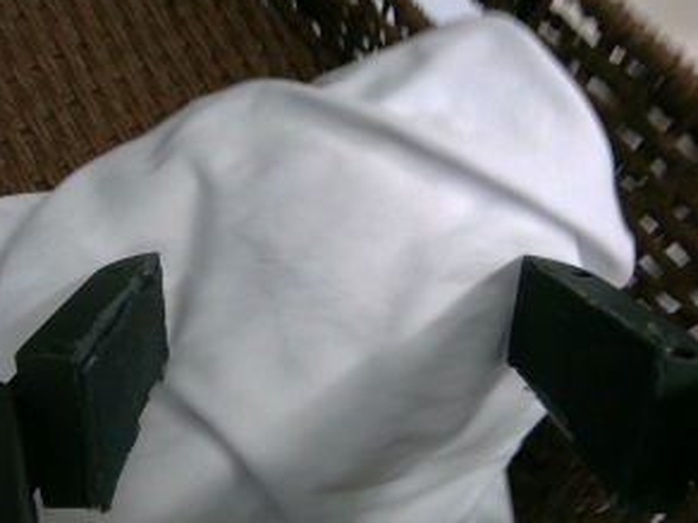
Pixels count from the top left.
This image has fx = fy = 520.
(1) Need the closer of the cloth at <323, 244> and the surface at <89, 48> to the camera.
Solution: The cloth at <323, 244>.
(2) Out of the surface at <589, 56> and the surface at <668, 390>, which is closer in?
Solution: The surface at <668, 390>.
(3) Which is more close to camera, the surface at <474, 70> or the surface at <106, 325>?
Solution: The surface at <106, 325>.
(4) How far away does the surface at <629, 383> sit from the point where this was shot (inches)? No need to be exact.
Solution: 3 in.
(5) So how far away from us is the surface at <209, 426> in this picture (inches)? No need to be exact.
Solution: 4 in.
